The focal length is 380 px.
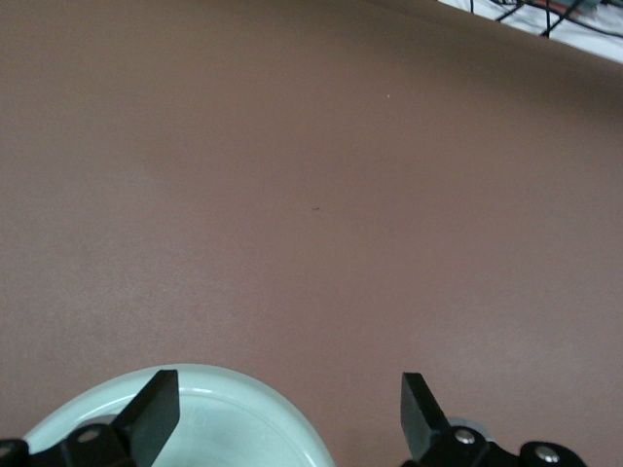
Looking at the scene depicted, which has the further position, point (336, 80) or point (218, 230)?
point (336, 80)

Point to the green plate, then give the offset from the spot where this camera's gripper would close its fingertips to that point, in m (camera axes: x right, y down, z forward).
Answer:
(224, 428), offset (-0.035, 0.033, 0.023)

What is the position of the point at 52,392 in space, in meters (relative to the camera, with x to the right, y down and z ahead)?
(-0.134, 0.079, 0.191)

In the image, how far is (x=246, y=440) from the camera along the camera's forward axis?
0.19 meters

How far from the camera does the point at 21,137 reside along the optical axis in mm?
244

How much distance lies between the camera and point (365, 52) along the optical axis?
0.35 meters

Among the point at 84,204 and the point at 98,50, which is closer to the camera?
the point at 84,204

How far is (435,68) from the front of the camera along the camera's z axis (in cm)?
36.3

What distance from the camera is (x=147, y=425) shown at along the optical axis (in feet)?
0.40

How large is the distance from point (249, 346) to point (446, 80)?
30.5 centimetres

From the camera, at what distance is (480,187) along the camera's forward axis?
1.025 ft

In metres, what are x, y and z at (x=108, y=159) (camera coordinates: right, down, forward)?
(-0.138, -0.053, 0.251)

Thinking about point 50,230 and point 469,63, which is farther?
point 469,63

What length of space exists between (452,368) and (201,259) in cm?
17.5

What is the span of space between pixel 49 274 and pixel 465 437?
0.23 m

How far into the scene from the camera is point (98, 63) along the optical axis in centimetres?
28.1

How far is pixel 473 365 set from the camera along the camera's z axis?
24.6cm

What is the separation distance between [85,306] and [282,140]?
0.17 m
